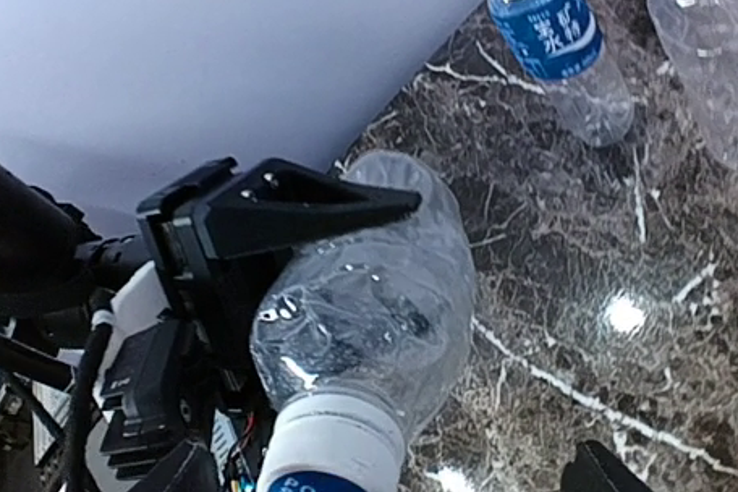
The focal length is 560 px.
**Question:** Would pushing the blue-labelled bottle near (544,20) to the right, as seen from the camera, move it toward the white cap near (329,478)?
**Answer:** No

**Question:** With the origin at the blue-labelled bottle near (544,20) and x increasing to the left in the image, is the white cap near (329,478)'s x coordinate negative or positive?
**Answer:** Positive

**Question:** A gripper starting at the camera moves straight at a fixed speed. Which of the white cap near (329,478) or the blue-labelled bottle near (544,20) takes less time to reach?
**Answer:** The white cap

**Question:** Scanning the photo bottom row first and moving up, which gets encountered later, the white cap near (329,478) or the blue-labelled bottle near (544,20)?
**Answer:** The blue-labelled bottle

